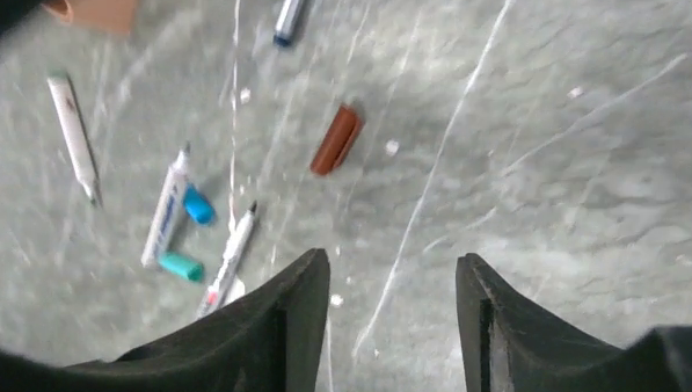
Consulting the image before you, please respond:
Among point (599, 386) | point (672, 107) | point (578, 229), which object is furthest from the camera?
point (578, 229)

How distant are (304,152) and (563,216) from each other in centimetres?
15.4

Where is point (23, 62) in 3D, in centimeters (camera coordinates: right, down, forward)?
(-27.5, -11.5, 47.2)

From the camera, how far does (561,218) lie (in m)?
0.224

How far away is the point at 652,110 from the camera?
0.202 m

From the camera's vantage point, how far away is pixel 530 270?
0.763 ft

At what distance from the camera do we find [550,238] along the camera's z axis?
227 millimetres

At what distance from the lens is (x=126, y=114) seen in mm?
397

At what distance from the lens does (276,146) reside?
12.53 inches

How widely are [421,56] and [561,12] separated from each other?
73 millimetres

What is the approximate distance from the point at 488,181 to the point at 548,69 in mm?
60

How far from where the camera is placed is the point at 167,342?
0.284 feet

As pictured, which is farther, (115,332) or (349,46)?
(115,332)

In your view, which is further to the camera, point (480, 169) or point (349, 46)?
point (349, 46)

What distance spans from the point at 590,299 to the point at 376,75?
0.525ft

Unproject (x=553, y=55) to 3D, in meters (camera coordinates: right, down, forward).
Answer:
(0.097, -0.066, 0.225)

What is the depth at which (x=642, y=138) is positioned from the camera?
204 mm

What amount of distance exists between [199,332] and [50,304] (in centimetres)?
43.7

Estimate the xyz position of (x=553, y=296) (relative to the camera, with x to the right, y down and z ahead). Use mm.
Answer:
(98, 47, 227)

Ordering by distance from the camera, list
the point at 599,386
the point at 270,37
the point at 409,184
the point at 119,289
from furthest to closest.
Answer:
the point at 119,289
the point at 270,37
the point at 409,184
the point at 599,386

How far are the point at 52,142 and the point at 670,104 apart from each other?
17.98 inches

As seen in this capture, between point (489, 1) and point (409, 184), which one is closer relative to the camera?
point (489, 1)

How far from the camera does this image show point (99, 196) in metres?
0.419
